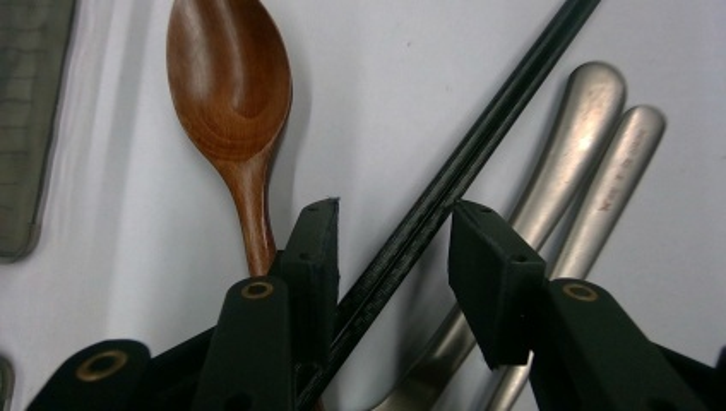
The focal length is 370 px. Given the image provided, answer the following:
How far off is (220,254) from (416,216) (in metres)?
0.068

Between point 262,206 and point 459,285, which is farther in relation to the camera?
point 262,206

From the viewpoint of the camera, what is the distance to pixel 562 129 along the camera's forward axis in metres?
0.117

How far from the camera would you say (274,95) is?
0.121m

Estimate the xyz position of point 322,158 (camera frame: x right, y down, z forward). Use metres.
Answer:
(-0.014, -0.016, 0.129)

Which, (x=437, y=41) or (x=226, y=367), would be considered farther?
(x=437, y=41)

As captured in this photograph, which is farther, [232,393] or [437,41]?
[437,41]

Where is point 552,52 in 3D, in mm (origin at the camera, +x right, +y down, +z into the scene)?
(63, -51, 123)

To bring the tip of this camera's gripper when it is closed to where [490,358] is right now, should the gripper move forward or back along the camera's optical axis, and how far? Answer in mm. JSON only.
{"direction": "back", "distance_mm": 38}

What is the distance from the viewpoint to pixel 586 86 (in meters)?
0.118

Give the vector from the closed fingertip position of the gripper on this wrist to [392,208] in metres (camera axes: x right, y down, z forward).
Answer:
(0.000, -0.007, 0.010)

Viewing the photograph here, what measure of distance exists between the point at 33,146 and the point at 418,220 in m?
0.138

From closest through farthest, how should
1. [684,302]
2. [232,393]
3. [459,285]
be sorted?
1. [232,393]
2. [459,285]
3. [684,302]

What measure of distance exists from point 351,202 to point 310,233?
1.76 inches

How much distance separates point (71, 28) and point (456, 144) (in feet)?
0.509

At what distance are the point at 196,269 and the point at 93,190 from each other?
5.1 cm

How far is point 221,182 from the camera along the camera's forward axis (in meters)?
0.131

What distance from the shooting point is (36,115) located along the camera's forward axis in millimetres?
132

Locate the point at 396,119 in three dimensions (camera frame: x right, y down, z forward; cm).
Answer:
(1.1, -3.0, 12.8)

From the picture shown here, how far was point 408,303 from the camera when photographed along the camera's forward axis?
11.9 centimetres

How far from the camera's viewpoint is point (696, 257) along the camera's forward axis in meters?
0.112

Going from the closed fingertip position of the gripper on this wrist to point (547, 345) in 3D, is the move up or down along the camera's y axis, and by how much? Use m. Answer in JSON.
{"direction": "down", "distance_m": 0.017}

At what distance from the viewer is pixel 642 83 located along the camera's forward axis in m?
0.122

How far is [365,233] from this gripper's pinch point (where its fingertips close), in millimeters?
13

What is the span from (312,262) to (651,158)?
0.369 ft

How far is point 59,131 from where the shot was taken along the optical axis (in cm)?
14.1

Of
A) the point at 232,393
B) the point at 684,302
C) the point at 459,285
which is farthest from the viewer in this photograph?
the point at 684,302
